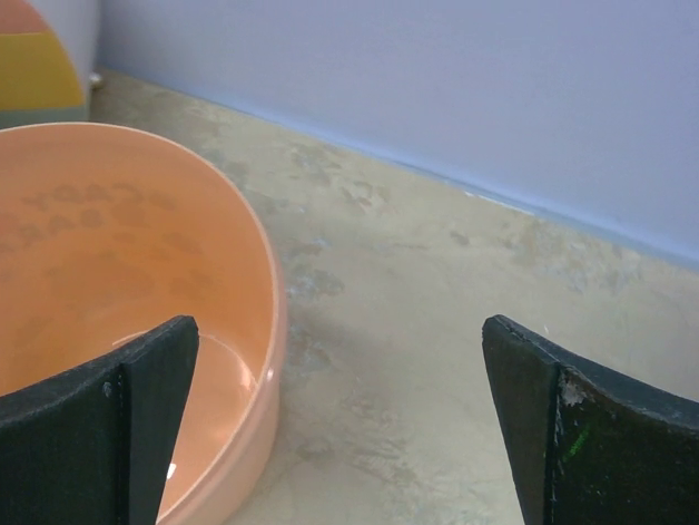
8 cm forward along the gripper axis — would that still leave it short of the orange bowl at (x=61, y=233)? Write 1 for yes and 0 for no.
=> 1
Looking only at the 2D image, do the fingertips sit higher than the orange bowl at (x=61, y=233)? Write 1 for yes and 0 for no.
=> 0.
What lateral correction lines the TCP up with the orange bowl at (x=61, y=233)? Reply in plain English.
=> The left/right gap between the gripper fingers and the orange bowl at (x=61, y=233) measures 0.20 m to the left.
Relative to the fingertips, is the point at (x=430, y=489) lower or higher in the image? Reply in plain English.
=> In the image, the point at (x=430, y=489) appears lower than the fingertips.
